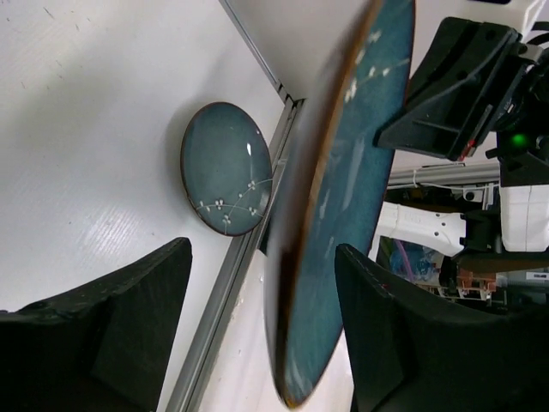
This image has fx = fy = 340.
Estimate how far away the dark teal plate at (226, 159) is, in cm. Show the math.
Actual size ≈ 20.9 cm
Opposite edges: (226, 103), (226, 235)
Apparent size = 235 - 103 = 132 px
Depth = focal length * actual size / apparent size = 340 * 20.9 / 132 = 53.8 cm
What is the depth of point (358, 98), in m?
0.180
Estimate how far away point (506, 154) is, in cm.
33.4
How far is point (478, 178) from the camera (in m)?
0.781
